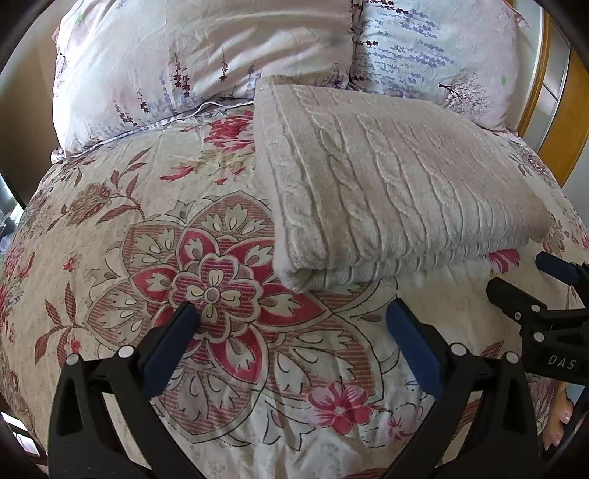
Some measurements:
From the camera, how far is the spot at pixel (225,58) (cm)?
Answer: 19.5 cm
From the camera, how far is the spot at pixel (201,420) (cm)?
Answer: 7.5 cm
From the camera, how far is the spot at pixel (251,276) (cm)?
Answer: 11.9 cm
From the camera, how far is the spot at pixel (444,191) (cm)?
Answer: 10.8 cm
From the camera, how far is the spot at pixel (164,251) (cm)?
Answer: 13.1 cm
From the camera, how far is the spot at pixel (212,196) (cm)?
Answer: 15.9 cm
